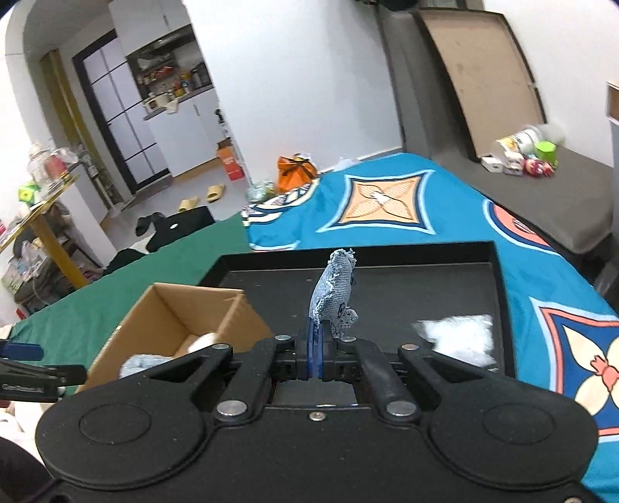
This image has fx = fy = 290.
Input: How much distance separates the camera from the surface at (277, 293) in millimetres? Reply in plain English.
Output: Relative to the camera, the surface at (277, 293) sits at a depth of 397 mm.
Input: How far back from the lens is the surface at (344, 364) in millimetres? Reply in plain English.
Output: The distance between the camera and the surface at (344, 364) comes out to 92 mm.
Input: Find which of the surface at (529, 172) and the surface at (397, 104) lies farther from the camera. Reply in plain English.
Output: Seen from the camera, of the surface at (529, 172) and the surface at (397, 104) the further one is the surface at (397, 104).
